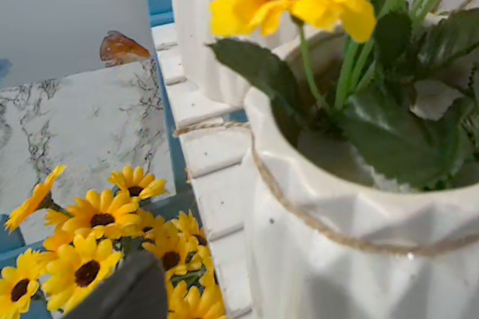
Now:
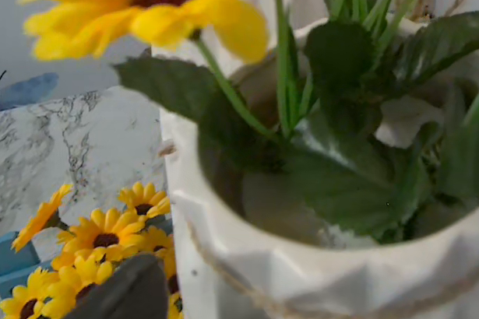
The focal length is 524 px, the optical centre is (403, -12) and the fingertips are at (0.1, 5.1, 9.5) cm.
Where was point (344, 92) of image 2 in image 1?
[385, 72]
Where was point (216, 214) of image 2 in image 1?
[303, 167]
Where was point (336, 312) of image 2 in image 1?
[404, 244]
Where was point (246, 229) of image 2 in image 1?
[331, 178]
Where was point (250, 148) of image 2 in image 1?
[307, 119]
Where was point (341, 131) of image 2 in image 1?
[387, 105]
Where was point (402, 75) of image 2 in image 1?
[425, 60]
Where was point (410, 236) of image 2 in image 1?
[458, 185]
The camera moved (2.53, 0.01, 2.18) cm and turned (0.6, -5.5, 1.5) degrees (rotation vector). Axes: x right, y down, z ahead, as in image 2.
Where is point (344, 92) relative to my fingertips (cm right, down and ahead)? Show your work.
Match in image 1: (385, 72)
Lens distortion: small
Without the rotation = (385, 72) rotated by (-0.6, 5.5, -1.5) degrees = (438, 78)
Parallax in x = 438 - 344 = 94 px
Pixels from centre = 438 - 403 = 35 px
Depth = (focal length · move right - pixels from centre · move ahead) / parallax = (524 · 2.53 - 35 · 2.18) / 94 = (1325.72 - 76.3) / 94 = 1249.42 / 94 = 13.3 cm
Right of the camera = (x - centre x) · depth / focal length = (344 - 403) · 13.3 / 524 = -1.5 cm
Down from the camera = (y - centre y) · depth / focal length = (92 - (-12)) · 13.3 / 524 = 2.6 cm
From the fingertips = (right, down, depth) - fingertips = (-1.5, 2.6, 13.3) - (0.1, 5.1, 9.5) = (-1.6, -2.5, 3.8) cm
Would the fingertips close on that exact spot? no
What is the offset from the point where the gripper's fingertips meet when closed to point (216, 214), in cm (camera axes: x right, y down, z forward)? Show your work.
Match in image 1: (303, 167)
Lens distortion: small
Without the rotation = (303, 167) rotated by (-0.6, 5.5, -1.5) degrees = (359, 173)
Parallax in x = 359 - 216 = 143 px
Pixels from centre = 359 - 403 = -44 px
Depth = (focal length · move right - pixels from centre · move ahead) / parallax = (524 · 2.53 - (-44) · 2.18) / 143 = (1325.72 - (-95.92)) / 143 = 1421.64 / 143 = 9.9 cm
Right of the camera ≈ -3.6 cm
Down from the camera ≈ 4.0 cm
From the fingertips = (right, down, depth) - fingertips = (-3.6, 4.0, 9.9) - (0.1, 5.1, 9.5) = (-3.7, -1.1, 0.4) cm
Would the fingertips close on that exact spot? maybe
